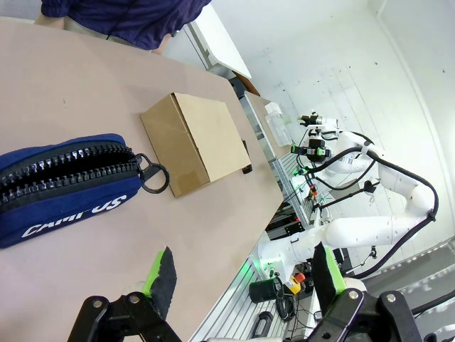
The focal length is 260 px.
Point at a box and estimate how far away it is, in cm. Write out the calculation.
Location: (192, 131)
Opposite edges: (175, 93), (213, 181)
Size in the image = √((213 - 175)² + (181 - 93)²) = 96 px
Actual size ≈ 17.7 cm
Depth = focal length · actual size / size in the image = 260 · 17.7 / 96 = 47.9 cm
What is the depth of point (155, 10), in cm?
52.4
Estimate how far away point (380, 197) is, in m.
3.112
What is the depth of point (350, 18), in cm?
268.9
